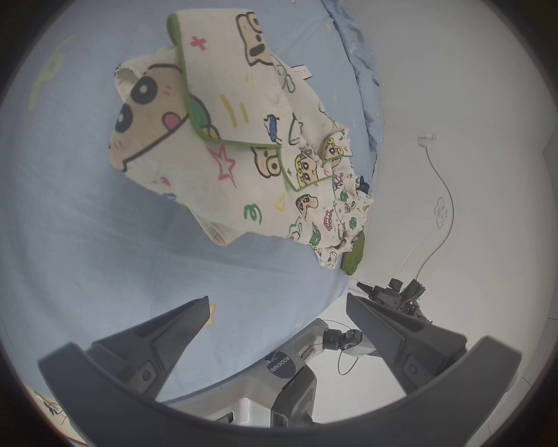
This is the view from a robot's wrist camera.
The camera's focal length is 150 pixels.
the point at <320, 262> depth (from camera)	33 cm
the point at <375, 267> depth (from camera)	89 cm
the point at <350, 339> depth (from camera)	43 cm
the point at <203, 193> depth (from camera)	7 cm
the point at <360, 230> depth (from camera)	53 cm
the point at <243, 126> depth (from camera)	8 cm
